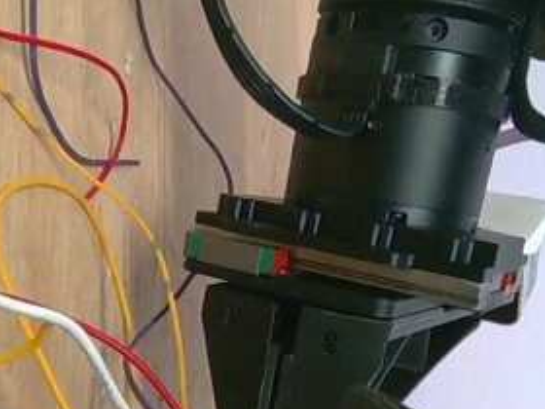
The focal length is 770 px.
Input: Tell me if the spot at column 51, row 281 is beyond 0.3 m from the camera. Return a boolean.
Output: False
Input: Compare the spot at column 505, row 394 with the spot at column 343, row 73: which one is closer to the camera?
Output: The spot at column 343, row 73.
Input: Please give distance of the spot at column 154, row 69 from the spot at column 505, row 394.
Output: Around 0.426 m.
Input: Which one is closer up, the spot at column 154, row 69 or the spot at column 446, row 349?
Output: The spot at column 446, row 349.
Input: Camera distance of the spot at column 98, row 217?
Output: Around 0.236 m.
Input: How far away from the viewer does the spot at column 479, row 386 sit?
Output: Around 0.608 m.
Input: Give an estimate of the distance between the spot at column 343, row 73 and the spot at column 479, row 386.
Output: Around 0.449 m.
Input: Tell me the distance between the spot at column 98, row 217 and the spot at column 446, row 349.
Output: Around 0.119 m.
